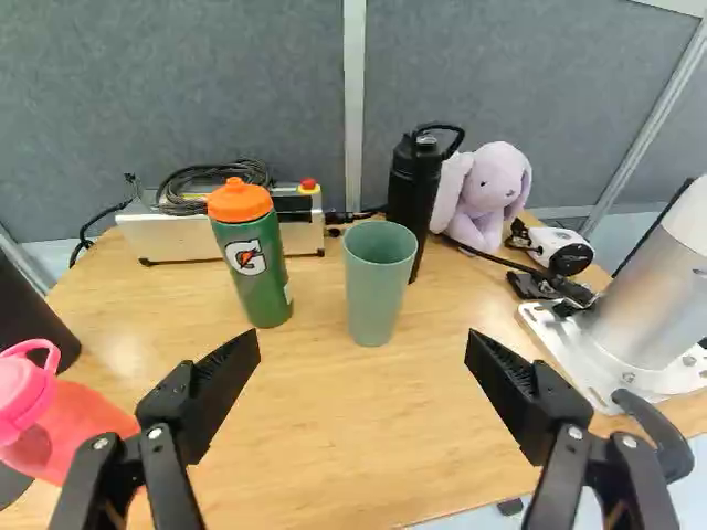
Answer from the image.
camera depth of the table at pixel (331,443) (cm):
29.5
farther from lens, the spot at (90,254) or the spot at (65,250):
spot at (65,250)
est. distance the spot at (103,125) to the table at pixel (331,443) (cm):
71.6
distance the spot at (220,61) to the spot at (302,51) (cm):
15.2
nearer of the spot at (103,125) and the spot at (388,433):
spot at (388,433)
